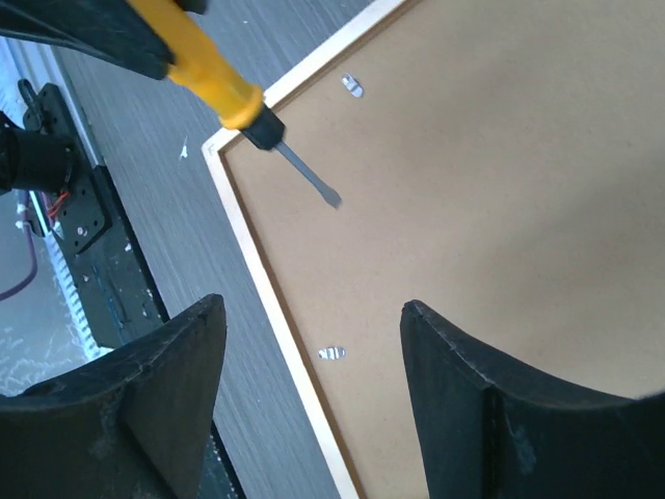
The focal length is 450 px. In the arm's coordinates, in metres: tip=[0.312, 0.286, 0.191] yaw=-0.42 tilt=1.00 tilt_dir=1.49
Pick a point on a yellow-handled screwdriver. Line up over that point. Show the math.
Yellow-handled screwdriver: at (208, 75)
Going straight down, the gripper lands at: (432, 292)
Gap right in the image ≈ -0.020 m
Gap up in the image ≈ 0.072 m
Image right, in the arm's axes = (cos(yaw), sin(yaw)) = (cos(-0.42), sin(-0.42)) = (0.913, -0.408)
Image up, in the arm's axes = (-sin(yaw), cos(yaw)) = (0.408, 0.913)
Move = gap right · image right + gap up · image up = -0.020 · (0.913, -0.408) + 0.072 · (0.408, 0.913) = (0.011, 0.074) m
Goal = tip + move = (0.312, 0.286) + (0.011, 0.074) = (0.323, 0.360) m
Length of the move = √(0.011² + 0.074²) = 0.075 m
Lined up to begin with (within 0.02 m)? 0.075 ≥ 0.02, so no
